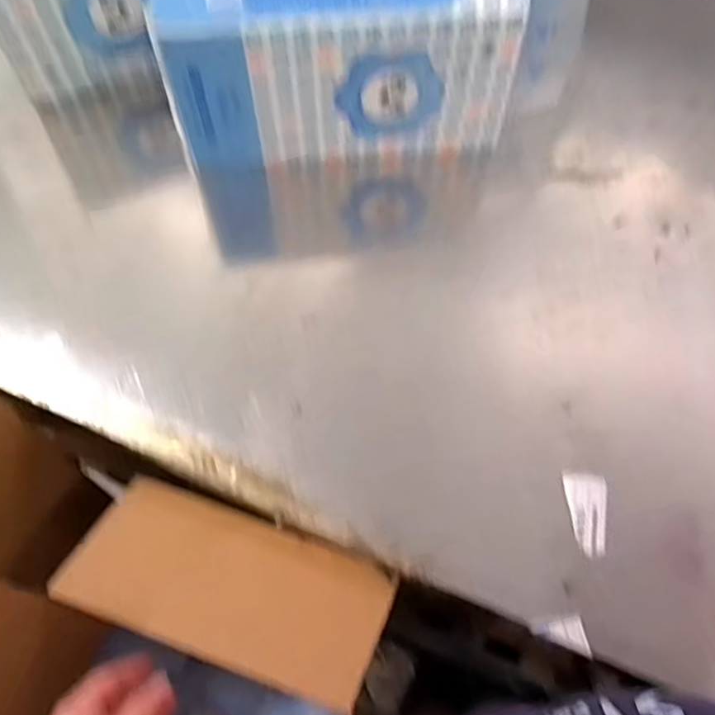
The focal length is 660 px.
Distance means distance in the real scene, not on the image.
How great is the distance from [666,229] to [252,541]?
1.723 ft

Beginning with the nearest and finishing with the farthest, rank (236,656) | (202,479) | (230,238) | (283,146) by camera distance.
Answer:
(236,656)
(202,479)
(283,146)
(230,238)

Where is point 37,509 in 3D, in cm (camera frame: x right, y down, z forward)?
(-33.6, 16.2, 68.5)

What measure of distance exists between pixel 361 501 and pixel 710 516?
0.301 meters

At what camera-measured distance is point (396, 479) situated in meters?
0.559

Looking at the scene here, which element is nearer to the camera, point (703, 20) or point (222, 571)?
point (222, 571)

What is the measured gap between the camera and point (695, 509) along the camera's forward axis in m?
0.553

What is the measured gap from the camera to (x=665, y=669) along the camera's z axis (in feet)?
1.573

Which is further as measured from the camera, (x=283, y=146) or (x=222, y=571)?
(x=283, y=146)

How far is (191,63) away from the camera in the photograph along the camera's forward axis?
0.630 metres

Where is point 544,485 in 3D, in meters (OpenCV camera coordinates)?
(0.163, 0.112, 0.562)

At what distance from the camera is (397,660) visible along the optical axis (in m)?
0.780

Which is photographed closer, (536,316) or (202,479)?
(202,479)

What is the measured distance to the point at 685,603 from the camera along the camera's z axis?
0.512 m

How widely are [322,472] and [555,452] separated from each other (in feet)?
0.686

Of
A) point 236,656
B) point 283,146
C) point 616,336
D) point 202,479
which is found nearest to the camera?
point 236,656

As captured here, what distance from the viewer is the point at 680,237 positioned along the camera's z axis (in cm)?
69.7

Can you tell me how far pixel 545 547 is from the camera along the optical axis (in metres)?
0.533

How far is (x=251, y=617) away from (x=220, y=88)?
0.480 meters

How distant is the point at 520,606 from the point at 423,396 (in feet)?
0.668

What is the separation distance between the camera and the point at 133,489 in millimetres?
575

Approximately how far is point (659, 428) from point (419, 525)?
0.804 feet

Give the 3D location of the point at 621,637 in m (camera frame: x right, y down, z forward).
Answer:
(0.208, 0.221, 0.493)
